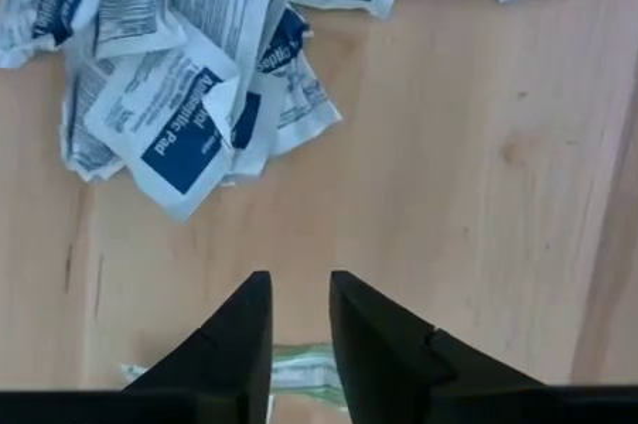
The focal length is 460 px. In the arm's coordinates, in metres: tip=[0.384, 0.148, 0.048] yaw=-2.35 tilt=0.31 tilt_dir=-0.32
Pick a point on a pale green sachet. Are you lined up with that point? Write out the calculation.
Pale green sachet: pixel (303, 371)
Spot straight below the gripper: (317, 261)
Error right in the image ≈ -0.004 m
Error up in the image ≈ -0.040 m
Image right, in the arm's axes = (cos(yaw), sin(yaw)) = (cos(-2.35), sin(-2.35)) = (-0.703, -0.711)
Image up, in the arm's axes = (-sin(yaw), cos(yaw)) = (0.711, -0.703)
Move = error right × image right + error up × image up = -0.004 × (-0.703, -0.711) + (-0.040) × (0.711, -0.703) = (-0.026, 0.031) m
Target = tip + move = (0.384, 0.148) + (-0.026, 0.031) = (0.358, 0.179) m
Length of the move = √((-0.026)² + 0.031²) = 0.040 m
Lined up (within 0.02 m)? 0.040 ≥ 0.02, so no
